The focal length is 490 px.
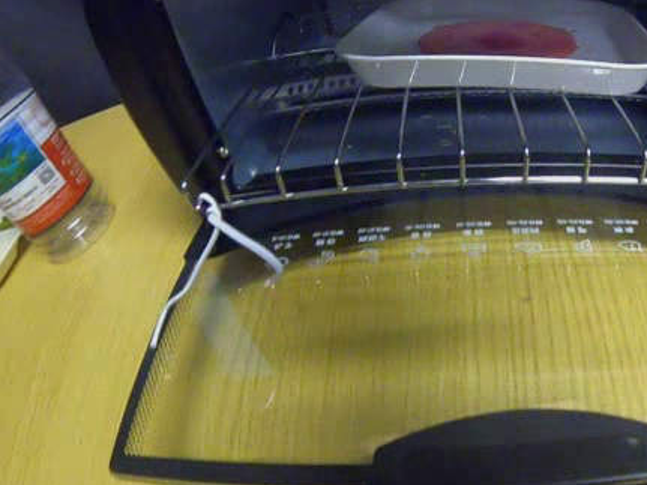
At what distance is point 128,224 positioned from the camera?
1.045 ft

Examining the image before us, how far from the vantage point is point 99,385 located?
0.226m

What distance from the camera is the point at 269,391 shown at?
19.0 centimetres

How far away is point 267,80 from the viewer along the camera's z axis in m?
0.290

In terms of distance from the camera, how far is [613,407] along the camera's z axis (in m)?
0.142

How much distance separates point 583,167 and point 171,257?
0.713 ft

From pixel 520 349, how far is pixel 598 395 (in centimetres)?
3.7

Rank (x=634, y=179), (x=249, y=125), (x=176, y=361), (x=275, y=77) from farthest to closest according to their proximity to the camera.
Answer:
(x=275, y=77) > (x=249, y=125) > (x=176, y=361) > (x=634, y=179)

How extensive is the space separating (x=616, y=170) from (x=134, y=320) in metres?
0.246

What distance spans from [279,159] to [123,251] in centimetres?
12.2

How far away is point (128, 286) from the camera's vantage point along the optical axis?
0.271 metres

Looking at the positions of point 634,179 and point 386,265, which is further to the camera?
point 386,265

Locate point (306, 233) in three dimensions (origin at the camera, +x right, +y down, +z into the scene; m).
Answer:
(-0.009, -0.005, 0.250)

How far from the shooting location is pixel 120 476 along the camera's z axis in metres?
0.185

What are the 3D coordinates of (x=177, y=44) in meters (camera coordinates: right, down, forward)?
(-0.065, -0.094, 0.179)

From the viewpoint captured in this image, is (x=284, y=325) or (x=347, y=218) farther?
(x=347, y=218)

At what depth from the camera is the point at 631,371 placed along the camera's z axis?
5.89 inches

